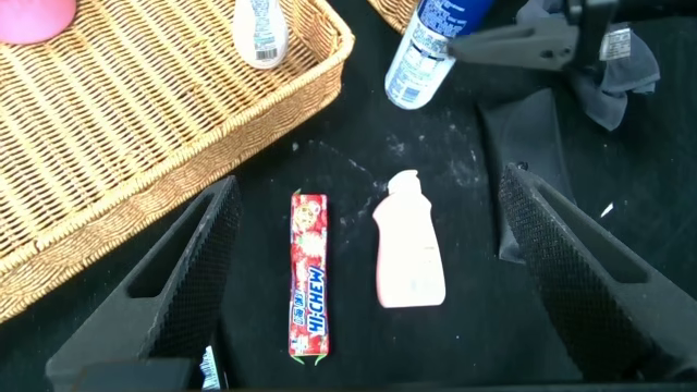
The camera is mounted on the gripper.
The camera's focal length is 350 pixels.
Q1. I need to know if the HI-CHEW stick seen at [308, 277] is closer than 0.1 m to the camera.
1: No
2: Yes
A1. 1

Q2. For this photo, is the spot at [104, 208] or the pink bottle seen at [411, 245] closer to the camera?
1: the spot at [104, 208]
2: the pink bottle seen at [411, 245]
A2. 1

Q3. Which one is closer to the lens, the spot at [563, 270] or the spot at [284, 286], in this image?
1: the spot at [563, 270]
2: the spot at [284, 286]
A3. 1

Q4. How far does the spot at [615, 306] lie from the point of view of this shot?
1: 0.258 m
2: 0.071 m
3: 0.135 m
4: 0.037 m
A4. 2

